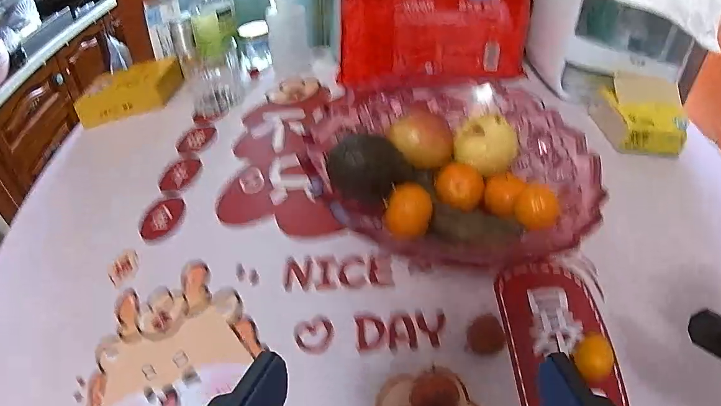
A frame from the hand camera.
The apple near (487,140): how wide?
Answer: 6.2 cm
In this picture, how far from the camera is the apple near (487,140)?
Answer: 34.3 cm
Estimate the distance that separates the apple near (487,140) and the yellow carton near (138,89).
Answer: 51.0 cm
